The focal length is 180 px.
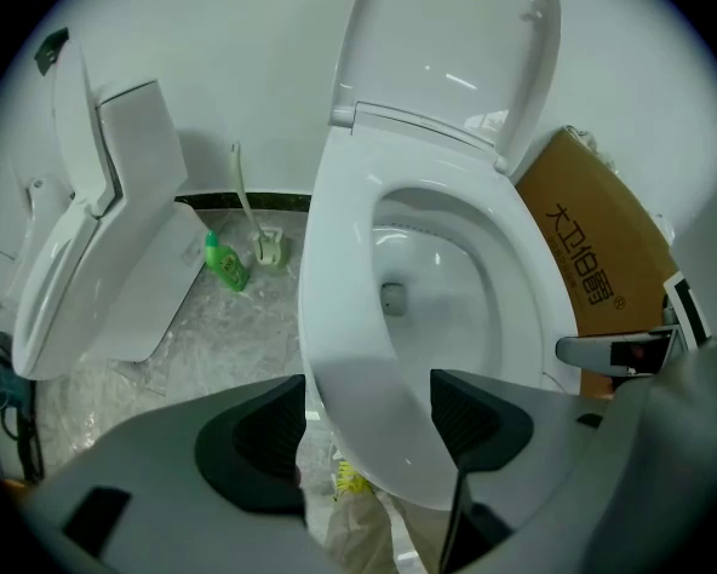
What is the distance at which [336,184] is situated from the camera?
0.183 meters

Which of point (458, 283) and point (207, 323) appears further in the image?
point (207, 323)

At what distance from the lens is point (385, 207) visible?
11.93 inches

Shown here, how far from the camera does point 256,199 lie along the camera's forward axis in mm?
693

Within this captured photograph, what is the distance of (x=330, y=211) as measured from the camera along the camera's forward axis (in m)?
0.164

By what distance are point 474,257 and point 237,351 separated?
2.227ft

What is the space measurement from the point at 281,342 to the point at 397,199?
0.495 m

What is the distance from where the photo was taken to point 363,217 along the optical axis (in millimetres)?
171

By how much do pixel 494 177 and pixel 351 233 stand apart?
0.339 meters

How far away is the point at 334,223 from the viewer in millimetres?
159

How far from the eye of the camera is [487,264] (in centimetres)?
29.7

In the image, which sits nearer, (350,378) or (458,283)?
(350,378)

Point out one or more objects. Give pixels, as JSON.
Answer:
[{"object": "lid", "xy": [448, 53]}]

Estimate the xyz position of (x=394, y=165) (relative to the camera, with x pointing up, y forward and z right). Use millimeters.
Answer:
(174, 230, 50)

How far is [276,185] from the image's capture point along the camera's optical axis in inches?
25.47

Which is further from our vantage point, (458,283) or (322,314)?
(458,283)

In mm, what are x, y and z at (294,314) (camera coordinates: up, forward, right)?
(-87, 567, -204)

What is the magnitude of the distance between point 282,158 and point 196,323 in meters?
0.641
